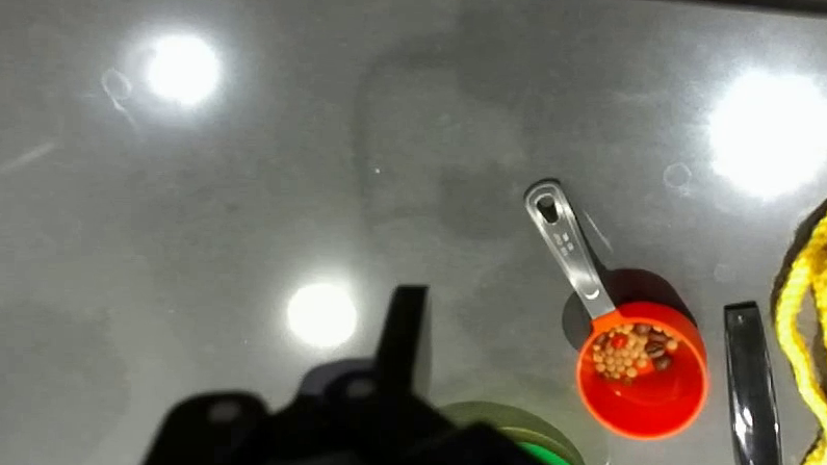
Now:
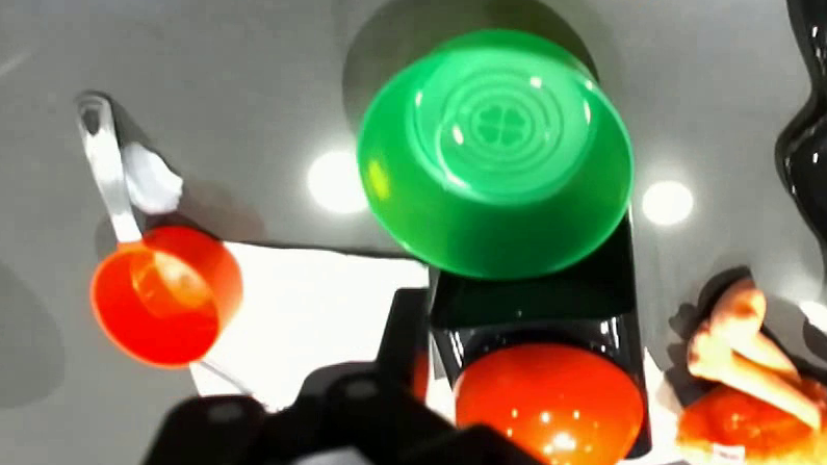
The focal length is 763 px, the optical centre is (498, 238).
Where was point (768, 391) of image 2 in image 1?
out of view
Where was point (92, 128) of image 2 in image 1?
hidden
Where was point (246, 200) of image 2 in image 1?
out of view
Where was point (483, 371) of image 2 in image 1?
out of view
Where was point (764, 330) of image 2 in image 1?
out of view
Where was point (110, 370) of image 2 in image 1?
out of view
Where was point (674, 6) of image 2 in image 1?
[655, 451]
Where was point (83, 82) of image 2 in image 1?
hidden
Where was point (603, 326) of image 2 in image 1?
out of view
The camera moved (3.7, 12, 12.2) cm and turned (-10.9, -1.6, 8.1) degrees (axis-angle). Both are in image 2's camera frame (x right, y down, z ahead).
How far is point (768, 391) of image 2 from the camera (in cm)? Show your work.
In image 1: out of view, so can't triangulate
Estimated depth ≈ 41.2 cm
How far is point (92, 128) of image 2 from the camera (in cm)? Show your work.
In image 1: hidden, so can't triangulate
Estimated depth ≈ 37.7 cm
